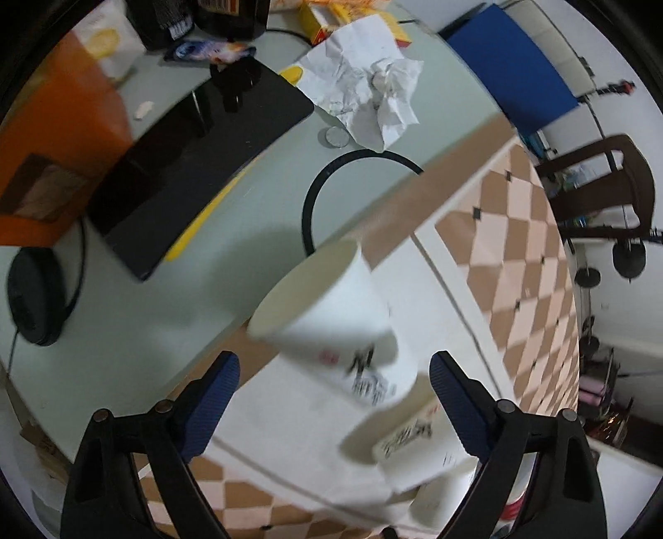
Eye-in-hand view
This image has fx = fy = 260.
Say how far the black tablet at [186, 161] is from the white paper cup at [336, 319]. Give it in cm. Answer in JSON. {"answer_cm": 12.7}
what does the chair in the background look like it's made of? probably wood
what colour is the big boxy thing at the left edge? orange
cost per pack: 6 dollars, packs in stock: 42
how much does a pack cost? each pack costs 6 dollars.
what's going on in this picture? a gripper with two dark fingers is reaching toward white cups on a cluttered table, with a chair and other stuff in the background.
